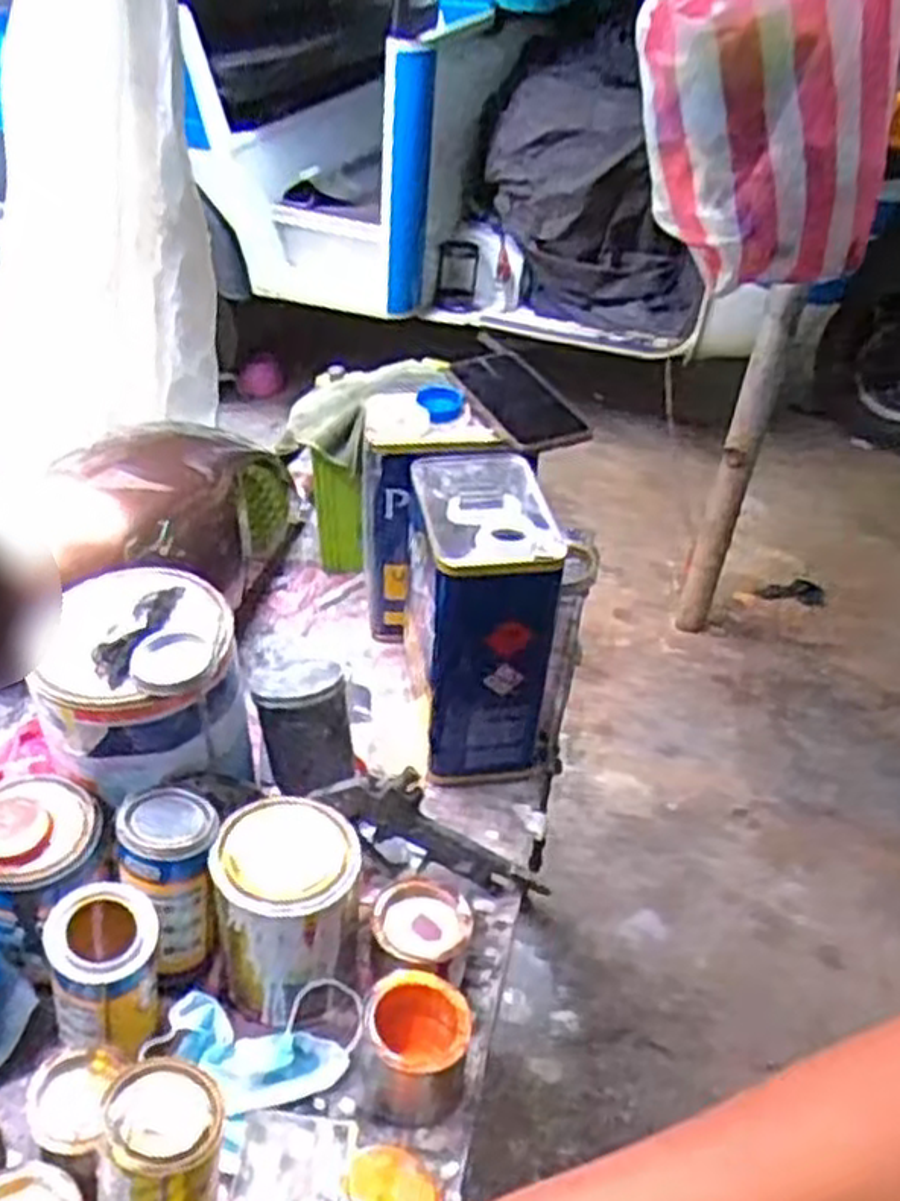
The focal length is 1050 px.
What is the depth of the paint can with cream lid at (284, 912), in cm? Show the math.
Endpoints: (276, 796), (276, 1027)
Actual size ≈ 17.2 cm
Size in pixels = 1027 − 796 = 231 px
Distance from the camera = focal length × actual size / size in pixels = 1050 × 17.2 / 231 = 78.2 cm
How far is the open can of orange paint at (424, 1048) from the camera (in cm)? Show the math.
Endpoints: (414, 969), (414, 1128)
Actual size ≈ 11.1 cm
Size in pixels = 1128 − 969 = 159 px
Distance from the camera = focal length × actual size / size in pixels = 1050 × 11.1 / 159 = 73.3 cm
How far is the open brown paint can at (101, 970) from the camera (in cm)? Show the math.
Endpoints: (122, 883), (125, 1056)
Actual size ≈ 11.8 cm
Size in pixels = √((125 − 122)² + (1056 − 883)²) = 173 px
Distance from the camera = focal length × actual size / size in pixels = 1050 × 11.8 / 173 = 71.6 cm
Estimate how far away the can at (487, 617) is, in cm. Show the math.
Endpoints: (493, 452), (478, 782)
Actual size ≈ 30.5 cm
Size in pixels = √((493 − 478)² + (782 − 452)²) = 330 px
Distance from the camera = focal length × actual size / size in pixels = 1050 × 30.5 / 330 = 97.0 cm
